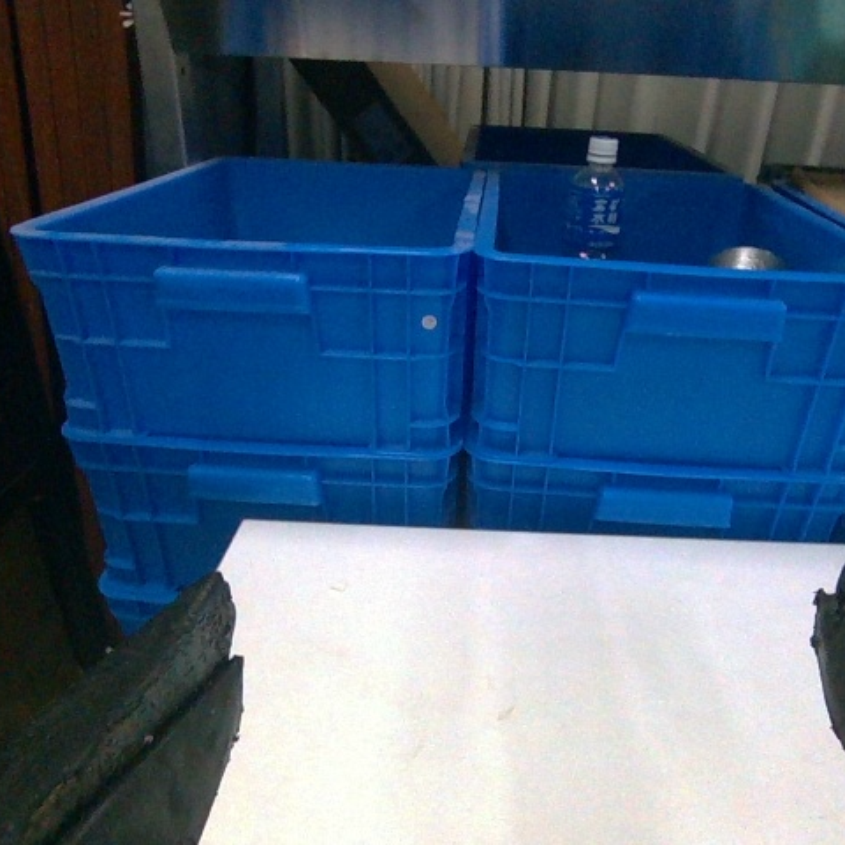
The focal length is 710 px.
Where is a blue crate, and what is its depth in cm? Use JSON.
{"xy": [266, 300], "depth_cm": 47.3}
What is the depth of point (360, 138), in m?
1.28
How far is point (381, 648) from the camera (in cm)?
44.5
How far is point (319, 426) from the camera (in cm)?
53.5
